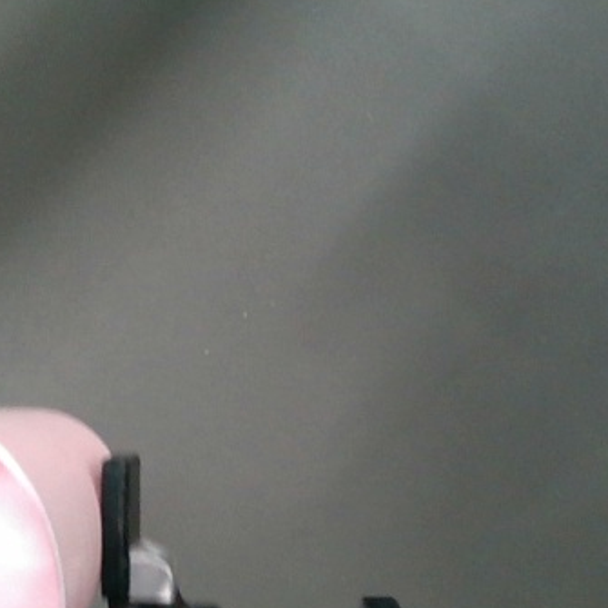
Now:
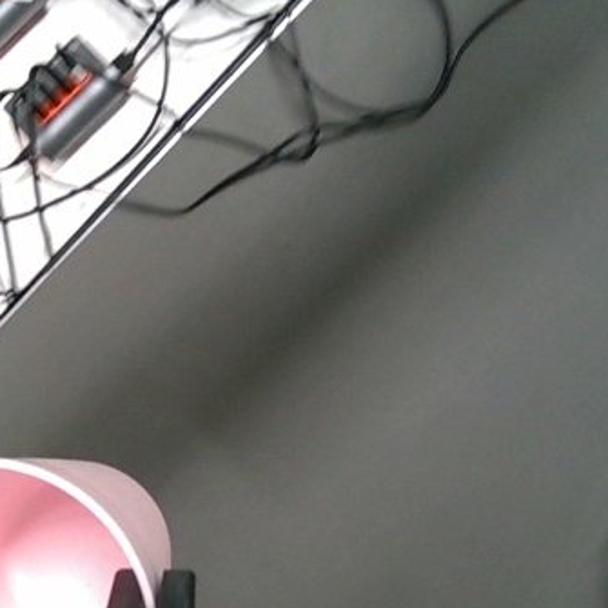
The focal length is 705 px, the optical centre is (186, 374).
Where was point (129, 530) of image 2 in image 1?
moved
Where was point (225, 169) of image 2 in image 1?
out of view
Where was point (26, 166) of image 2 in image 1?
out of view
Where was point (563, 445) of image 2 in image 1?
out of view
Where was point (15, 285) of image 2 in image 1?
out of view
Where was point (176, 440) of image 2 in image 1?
out of view
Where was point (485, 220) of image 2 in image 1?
out of view
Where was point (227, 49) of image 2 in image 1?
out of view
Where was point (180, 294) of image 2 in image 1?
out of view
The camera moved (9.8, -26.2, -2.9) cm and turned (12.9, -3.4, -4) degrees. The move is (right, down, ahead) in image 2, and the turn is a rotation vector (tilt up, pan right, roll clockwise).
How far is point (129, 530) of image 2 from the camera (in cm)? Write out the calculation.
Match in image 1: it moved, so can't triangulate
Depth by eye ≈ 15.4 cm
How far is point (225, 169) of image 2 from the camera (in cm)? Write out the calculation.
Match in image 1: out of view, so can't triangulate
Depth by eye ≈ 58.6 cm
